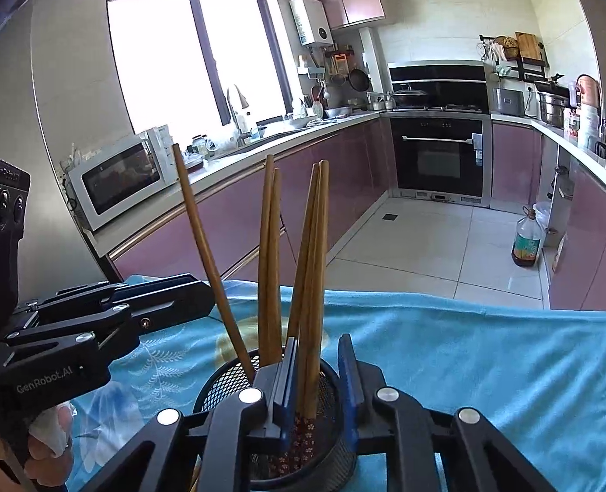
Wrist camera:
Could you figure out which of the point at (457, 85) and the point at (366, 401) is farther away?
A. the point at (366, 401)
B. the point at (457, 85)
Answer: B.
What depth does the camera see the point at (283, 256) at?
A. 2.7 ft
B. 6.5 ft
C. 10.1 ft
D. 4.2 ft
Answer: D.
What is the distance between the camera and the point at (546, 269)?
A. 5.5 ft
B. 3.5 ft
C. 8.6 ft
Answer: B.
